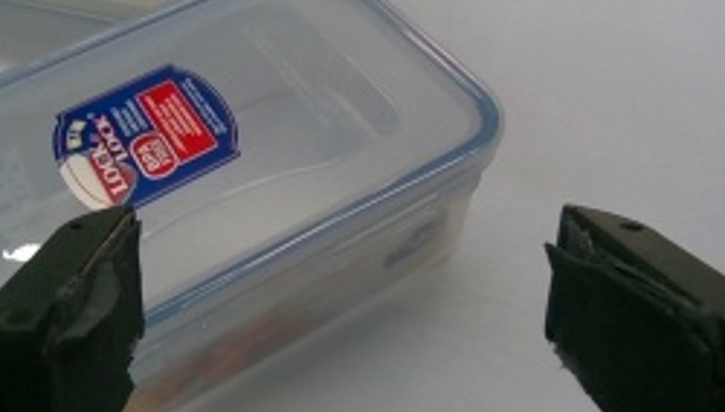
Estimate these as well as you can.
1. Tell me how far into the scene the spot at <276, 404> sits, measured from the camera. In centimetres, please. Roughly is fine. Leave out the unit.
22
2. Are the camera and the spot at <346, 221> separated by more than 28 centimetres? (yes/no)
No
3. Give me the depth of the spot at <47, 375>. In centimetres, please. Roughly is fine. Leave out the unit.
6
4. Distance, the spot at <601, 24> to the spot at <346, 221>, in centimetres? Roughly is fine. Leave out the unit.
21
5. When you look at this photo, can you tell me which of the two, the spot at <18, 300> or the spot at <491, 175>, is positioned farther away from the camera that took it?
spot at <491, 175>
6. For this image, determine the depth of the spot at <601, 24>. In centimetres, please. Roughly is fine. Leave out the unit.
32
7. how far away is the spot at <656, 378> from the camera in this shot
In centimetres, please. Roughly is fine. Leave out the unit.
8
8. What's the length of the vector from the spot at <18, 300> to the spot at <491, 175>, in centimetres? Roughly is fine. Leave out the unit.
23
